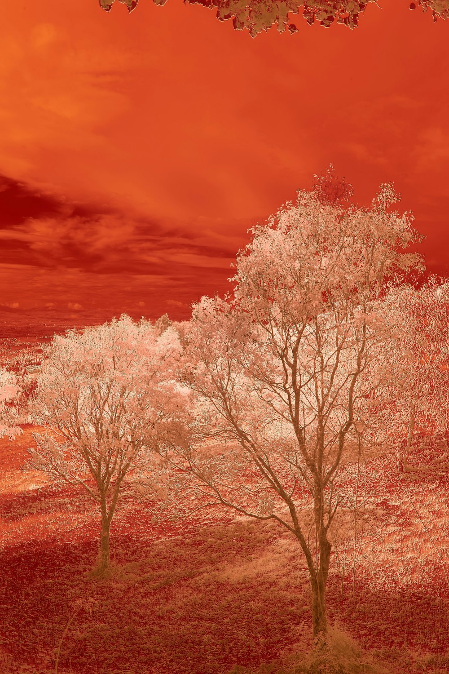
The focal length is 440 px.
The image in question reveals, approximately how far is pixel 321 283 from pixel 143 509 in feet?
78.6

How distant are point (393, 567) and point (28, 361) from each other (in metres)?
63.4

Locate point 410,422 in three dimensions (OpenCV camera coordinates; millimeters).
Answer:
(11231, 5161, 26672)

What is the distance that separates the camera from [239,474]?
3164 cm

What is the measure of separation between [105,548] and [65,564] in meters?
3.66

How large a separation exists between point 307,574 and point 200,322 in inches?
569

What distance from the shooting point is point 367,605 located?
17516 millimetres

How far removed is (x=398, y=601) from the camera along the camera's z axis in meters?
17.6

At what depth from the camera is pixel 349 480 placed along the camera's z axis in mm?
26672

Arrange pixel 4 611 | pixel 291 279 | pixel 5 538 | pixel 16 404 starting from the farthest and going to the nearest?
pixel 16 404
pixel 5 538
pixel 4 611
pixel 291 279

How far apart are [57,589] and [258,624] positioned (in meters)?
9.88

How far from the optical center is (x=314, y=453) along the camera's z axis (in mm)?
12930

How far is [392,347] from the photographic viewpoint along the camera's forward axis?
2378cm

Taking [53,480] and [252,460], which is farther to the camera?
[53,480]

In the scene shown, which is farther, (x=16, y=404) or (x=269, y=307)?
(x=16, y=404)

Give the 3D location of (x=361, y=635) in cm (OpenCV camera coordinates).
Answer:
(487, 1061, 1573)

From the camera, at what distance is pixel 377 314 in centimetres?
1245

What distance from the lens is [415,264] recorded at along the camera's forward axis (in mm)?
12297

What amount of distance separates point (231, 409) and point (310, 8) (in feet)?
34.1

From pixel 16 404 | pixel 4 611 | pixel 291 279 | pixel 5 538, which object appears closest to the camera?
pixel 291 279

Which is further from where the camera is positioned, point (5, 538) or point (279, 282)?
point (5, 538)

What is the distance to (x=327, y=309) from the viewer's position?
42.4 ft

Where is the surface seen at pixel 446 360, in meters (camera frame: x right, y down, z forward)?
(13.02, 1.38, 25.86)
